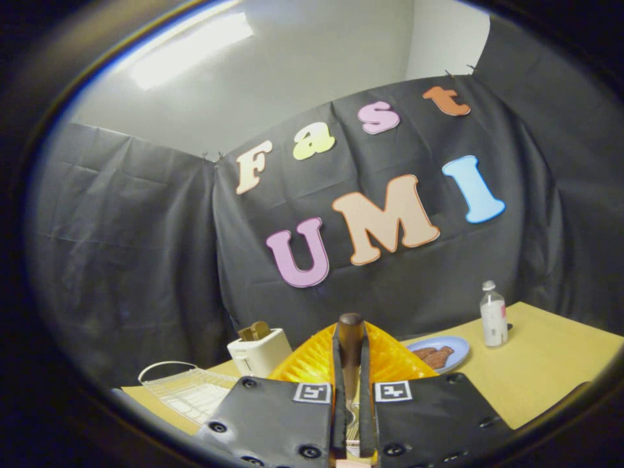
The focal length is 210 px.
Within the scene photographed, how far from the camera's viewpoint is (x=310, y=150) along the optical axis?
1010 mm

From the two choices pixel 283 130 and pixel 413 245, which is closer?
pixel 413 245

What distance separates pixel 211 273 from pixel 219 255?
0.408ft

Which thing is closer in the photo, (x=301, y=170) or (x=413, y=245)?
(x=413, y=245)

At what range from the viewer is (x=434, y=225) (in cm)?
67.4

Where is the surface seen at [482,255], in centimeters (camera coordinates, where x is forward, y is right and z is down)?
(55.0, 57.2, 7.9)

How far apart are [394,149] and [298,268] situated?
72.0cm

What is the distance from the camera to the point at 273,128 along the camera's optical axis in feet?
3.88

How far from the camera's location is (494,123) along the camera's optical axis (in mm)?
510

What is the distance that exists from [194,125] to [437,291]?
1882mm

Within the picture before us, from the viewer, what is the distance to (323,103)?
104.9cm

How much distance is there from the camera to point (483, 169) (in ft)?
1.88

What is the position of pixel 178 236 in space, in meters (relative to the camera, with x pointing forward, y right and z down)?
(0.976, -0.723, 0.005)

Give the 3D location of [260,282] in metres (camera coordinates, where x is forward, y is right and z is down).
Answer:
(0.989, -0.257, 0.262)

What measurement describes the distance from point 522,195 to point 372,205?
596 millimetres

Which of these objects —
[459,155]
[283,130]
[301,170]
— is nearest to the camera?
[459,155]

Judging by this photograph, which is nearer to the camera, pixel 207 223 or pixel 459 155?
pixel 459 155

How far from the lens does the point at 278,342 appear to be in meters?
0.57

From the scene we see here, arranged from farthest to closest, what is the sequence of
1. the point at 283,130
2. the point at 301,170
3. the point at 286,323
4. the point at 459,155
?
1. the point at 283,130
2. the point at 301,170
3. the point at 286,323
4. the point at 459,155

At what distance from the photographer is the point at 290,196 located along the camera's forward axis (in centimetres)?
100.5

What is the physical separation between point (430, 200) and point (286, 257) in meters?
0.66

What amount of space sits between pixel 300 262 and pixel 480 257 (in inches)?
28.31

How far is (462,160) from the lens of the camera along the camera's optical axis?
628mm
